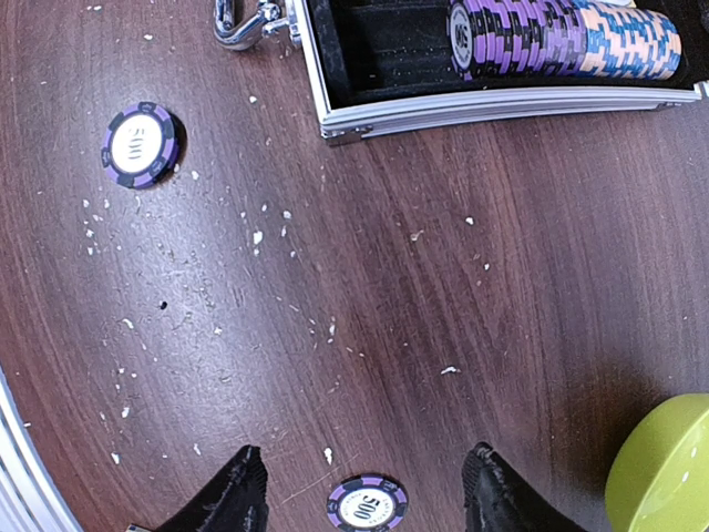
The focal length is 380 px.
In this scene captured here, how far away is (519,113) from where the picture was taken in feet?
0.498

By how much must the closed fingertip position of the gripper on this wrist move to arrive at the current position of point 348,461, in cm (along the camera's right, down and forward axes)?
(-0.7, 3.9, 6.9)

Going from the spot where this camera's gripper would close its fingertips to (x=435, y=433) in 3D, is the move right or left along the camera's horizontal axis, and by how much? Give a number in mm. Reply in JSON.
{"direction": "right", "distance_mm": 34}

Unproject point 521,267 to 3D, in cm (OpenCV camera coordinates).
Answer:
(7.4, 0.2, 16.1)

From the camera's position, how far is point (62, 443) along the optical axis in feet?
0.496

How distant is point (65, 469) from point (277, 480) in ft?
0.445

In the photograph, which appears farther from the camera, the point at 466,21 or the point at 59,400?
the point at 59,400

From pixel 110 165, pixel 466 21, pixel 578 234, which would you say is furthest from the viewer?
pixel 578 234

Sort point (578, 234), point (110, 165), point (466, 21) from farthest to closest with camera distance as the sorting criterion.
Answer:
1. point (578, 234)
2. point (110, 165)
3. point (466, 21)

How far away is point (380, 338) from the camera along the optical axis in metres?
0.159

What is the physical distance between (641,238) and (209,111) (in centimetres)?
22.8

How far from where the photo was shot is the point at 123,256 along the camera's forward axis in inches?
5.92

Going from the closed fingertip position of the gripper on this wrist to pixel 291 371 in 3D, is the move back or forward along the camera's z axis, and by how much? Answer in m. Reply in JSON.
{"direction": "forward", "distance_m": 0.065}

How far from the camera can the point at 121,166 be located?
14.2cm

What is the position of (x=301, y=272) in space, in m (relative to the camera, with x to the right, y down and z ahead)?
(-0.024, 0.004, 0.156)

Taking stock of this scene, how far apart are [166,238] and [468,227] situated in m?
0.133

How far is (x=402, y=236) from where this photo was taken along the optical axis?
0.157 metres

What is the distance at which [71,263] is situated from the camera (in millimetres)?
148

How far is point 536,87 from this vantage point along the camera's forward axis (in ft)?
0.429

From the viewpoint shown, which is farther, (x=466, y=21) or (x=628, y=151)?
(x=628, y=151)

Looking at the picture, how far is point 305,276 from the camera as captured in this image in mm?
156

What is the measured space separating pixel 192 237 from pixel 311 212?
0.054 metres

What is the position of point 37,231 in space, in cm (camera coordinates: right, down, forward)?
(-16.9, -1.7, 14.6)

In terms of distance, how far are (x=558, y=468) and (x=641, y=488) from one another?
0.172 ft

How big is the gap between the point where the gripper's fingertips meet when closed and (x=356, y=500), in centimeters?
9.0
